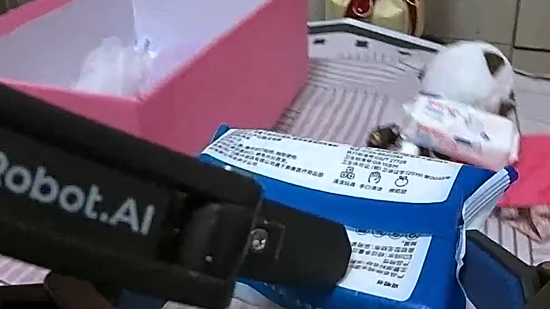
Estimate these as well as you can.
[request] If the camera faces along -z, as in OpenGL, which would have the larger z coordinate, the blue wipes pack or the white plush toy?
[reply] The blue wipes pack
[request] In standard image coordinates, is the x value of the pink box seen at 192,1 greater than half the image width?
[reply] No
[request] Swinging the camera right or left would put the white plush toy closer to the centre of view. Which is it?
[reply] Right
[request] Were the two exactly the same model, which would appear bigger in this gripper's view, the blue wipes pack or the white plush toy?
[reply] The blue wipes pack
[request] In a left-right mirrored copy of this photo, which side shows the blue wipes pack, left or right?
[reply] Left
